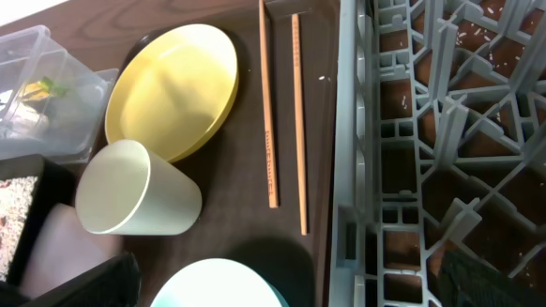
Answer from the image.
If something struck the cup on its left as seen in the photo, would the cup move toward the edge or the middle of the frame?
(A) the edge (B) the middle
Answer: (B)
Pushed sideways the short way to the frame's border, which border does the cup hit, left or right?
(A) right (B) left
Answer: (B)
